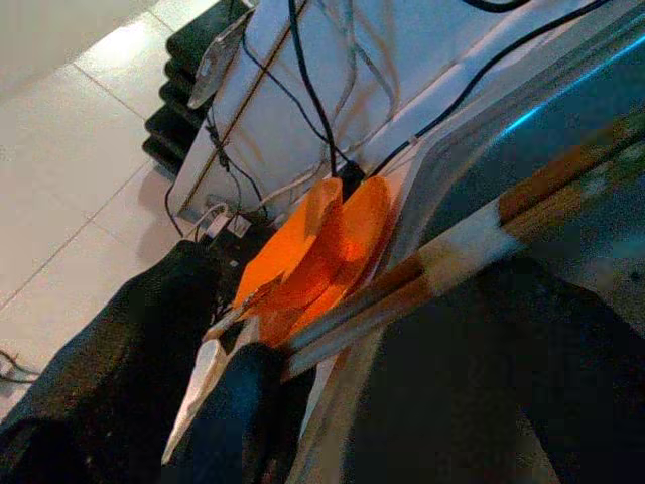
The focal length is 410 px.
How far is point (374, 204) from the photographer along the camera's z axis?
1.327ft

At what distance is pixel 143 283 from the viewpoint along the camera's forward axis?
76 mm

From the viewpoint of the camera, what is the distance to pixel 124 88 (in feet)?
3.046

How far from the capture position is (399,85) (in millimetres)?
431

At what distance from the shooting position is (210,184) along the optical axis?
0.772 metres

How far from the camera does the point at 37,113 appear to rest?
83.3cm

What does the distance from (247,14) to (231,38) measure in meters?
0.035

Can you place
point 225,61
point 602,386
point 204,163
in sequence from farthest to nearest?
point 204,163 > point 225,61 > point 602,386

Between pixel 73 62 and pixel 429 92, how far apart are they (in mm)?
843

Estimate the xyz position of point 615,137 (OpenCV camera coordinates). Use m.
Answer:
(0.060, -0.021, 0.081)

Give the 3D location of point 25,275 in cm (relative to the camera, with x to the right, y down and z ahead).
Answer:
(-53.8, 6.6, 74.5)

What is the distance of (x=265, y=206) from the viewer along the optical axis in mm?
735

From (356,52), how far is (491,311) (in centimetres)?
36.6

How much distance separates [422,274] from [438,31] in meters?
0.345

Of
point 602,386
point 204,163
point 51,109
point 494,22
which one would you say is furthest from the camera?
point 51,109

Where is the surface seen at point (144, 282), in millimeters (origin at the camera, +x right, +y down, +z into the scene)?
(-33, 8, 76)

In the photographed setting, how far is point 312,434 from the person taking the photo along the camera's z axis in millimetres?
264

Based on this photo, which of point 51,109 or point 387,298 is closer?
point 387,298

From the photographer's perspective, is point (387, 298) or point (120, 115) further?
point (120, 115)

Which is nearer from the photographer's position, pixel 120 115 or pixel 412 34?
pixel 412 34

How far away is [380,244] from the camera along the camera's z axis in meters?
0.365

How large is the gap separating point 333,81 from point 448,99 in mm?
127
